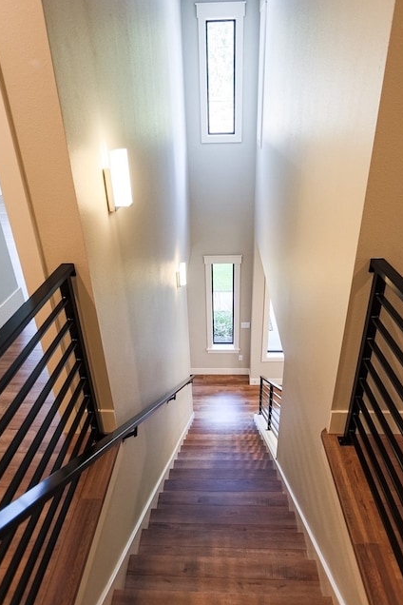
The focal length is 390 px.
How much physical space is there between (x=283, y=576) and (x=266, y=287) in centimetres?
444

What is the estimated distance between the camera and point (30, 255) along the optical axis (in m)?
1.47

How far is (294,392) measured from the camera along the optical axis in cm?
270

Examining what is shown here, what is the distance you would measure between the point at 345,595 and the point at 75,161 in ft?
6.58

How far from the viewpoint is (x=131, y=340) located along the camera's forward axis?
223 cm

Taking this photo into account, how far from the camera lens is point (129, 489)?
7.24 feet

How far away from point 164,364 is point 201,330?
351 centimetres

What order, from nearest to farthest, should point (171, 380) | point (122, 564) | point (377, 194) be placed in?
point (377, 194) → point (122, 564) → point (171, 380)

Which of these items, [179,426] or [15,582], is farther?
[179,426]

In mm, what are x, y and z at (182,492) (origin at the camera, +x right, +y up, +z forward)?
(-140, -1425, 3033)

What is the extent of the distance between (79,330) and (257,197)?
14.4 ft

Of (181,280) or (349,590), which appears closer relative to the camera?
(349,590)

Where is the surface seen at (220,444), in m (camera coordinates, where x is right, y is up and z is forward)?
(0.23, -1.63, 4.61)

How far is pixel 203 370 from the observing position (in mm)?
7318

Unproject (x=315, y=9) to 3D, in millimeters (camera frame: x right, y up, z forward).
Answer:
(565, 1460, 1891)

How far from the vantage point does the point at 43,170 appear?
132 centimetres

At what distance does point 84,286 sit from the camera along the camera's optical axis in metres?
1.54

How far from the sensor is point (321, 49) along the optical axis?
1.78 metres

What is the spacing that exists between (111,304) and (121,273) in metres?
0.23

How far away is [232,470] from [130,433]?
1.84 meters

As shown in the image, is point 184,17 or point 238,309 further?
point 238,309

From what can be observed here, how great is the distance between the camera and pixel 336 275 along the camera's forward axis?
1.66m

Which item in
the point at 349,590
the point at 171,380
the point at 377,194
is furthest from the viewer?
the point at 171,380
